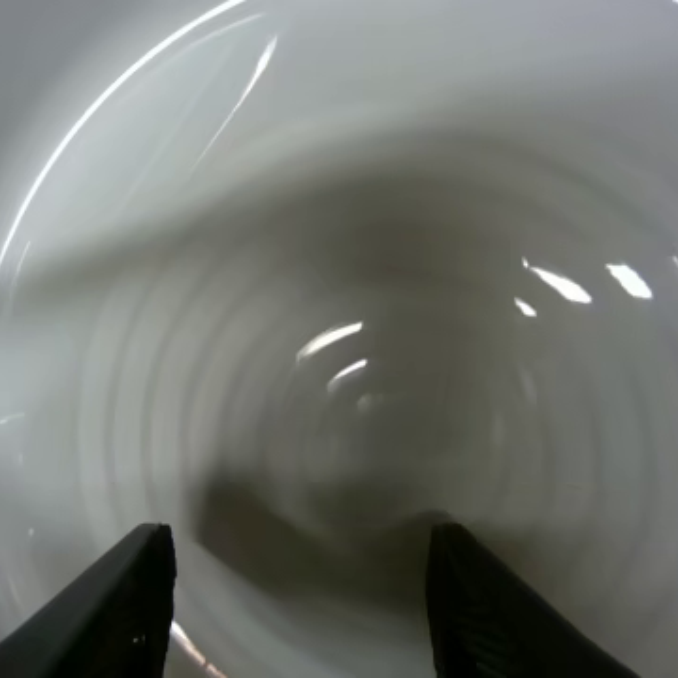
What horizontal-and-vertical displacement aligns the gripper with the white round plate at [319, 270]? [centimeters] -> Right: 0.5 centimetres / up: 3.7 centimetres.
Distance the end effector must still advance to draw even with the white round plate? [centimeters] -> Approximately 3.0 centimetres.
